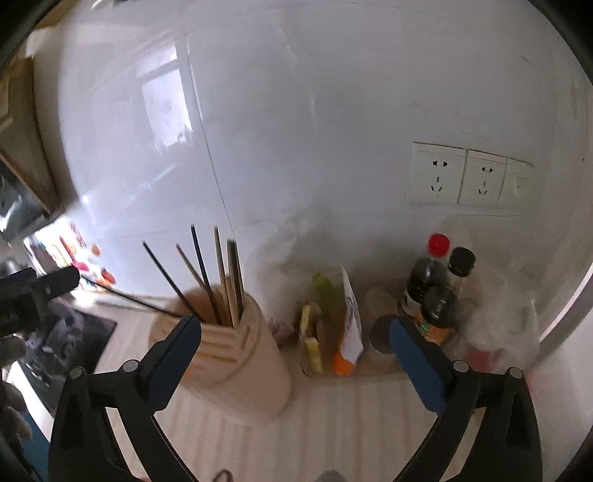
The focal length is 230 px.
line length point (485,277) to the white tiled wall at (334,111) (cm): 30
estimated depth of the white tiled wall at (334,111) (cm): 21
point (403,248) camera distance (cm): 32
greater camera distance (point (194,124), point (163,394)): point (194,124)
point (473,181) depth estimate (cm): 23
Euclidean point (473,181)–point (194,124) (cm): 37
